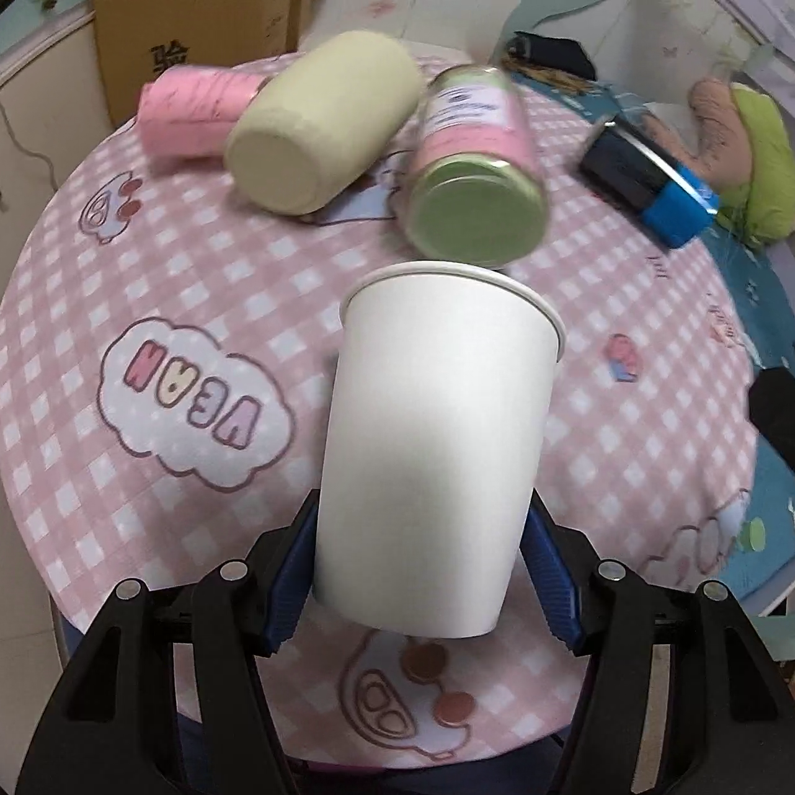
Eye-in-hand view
- If the white paper cup at (451,354) is dragged toward the pink cup at (189,110), which side of the white paper cup at (451,354) leads, left or right?
- left
- Looking from the camera, on which side of the white paper cup at (451,354) would you find the pink cup at (189,110), left or right?
- left
- If the pink cup at (189,110) is ranked as less distant from the camera than the white paper cup at (451,354), is that ranking correct or wrong?
- wrong
